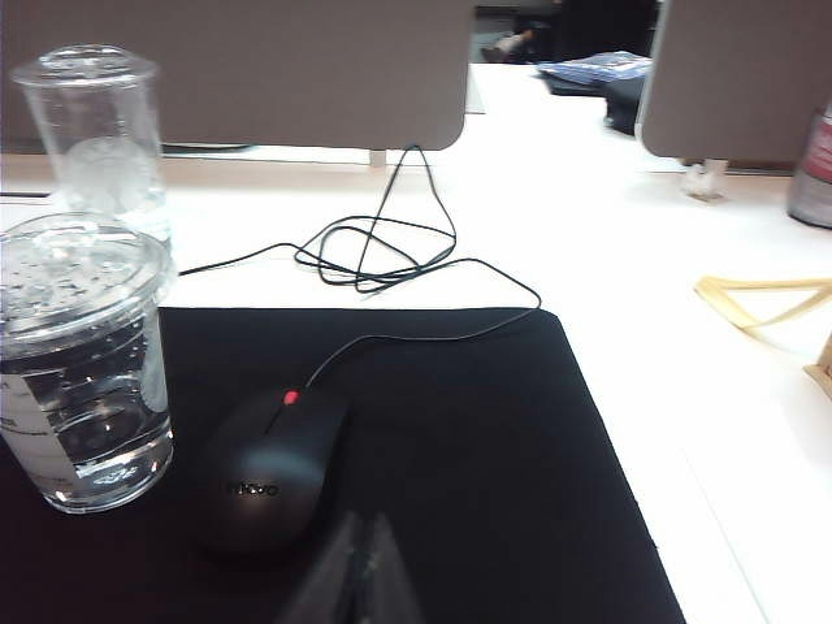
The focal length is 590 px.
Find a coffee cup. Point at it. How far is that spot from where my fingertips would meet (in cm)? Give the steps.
Where the fingertips would meet: at (368, 540), depth ≈ 9.6 cm
Coffee cup: at (79, 364), depth ≈ 22.3 cm
Ahead = object depth - fingertip depth = 22.3 - 9.6 = 12.7 cm
Right of the fingertips ≈ -12.0 cm
Down from the fingertips ≈ -1.7 cm
Straight-line distance = √(ahead² + right² + down²) = √(12.7² + (-12.0)² + (-1.7)²) = 17.6 cm
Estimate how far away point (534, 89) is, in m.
1.110
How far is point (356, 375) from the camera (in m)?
0.357
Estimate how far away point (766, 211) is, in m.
0.616
